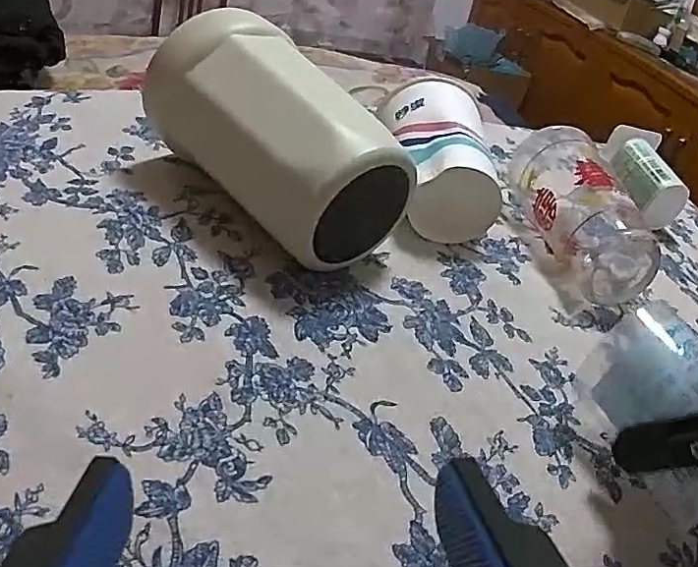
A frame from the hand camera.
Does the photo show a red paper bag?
No
For this photo, is the spot at (242, 238) or the spot at (37, 478) closer to the camera?
The spot at (37, 478)
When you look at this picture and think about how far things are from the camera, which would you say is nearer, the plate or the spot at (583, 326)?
Not in the image
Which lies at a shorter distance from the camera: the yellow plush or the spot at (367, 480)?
Yellow plush not found
Find a wooden sideboard. Give the pixel, then the depth in inches.
(638, 75), 58.9 inches
